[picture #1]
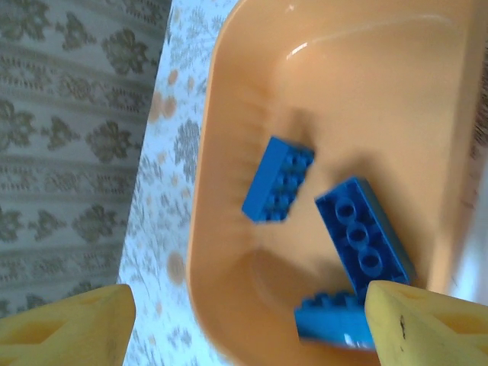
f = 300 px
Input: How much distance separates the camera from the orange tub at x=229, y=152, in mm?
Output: 234
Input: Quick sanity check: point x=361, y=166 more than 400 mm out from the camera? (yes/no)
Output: No.
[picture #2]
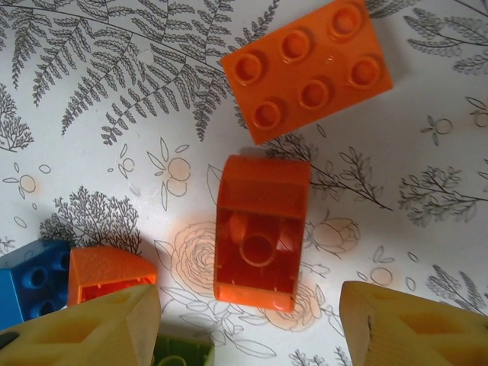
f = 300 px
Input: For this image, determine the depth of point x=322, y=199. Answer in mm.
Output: 122
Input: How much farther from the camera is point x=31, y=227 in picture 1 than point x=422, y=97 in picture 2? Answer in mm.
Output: 330
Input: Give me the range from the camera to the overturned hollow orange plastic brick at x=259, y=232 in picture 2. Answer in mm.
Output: 108
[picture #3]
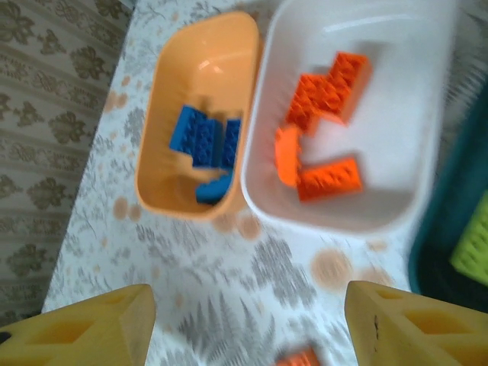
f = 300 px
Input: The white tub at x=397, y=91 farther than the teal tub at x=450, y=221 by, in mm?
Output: 45
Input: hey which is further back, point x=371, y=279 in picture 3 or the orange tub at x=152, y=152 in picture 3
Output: orange tub at x=152, y=152 in picture 3
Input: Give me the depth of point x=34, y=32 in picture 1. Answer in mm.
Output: 378
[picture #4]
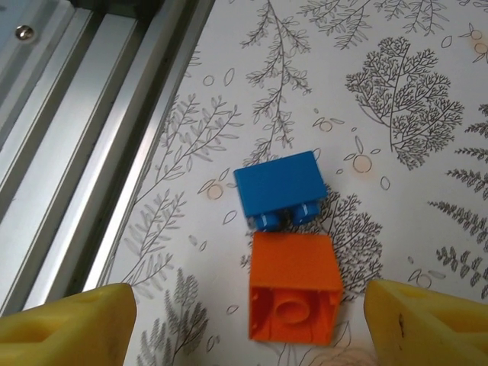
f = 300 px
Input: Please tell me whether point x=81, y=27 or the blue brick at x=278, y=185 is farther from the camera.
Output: point x=81, y=27
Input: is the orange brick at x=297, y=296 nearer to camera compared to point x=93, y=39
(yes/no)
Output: Yes.
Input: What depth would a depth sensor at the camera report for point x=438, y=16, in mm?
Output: 166
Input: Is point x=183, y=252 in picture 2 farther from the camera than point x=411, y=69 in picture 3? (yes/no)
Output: No.
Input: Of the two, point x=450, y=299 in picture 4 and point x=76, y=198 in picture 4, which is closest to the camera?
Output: point x=450, y=299 in picture 4
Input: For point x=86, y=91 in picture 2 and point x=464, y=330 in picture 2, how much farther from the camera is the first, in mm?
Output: 69
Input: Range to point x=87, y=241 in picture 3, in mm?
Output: 533
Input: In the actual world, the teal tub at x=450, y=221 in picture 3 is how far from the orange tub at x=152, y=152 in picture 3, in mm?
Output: 343
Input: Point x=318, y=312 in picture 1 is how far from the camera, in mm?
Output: 179
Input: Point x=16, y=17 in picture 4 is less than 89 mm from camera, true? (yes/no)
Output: No.
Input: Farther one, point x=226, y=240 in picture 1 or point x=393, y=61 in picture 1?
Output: point x=226, y=240 in picture 1
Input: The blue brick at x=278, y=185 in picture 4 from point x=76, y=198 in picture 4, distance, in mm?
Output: 102
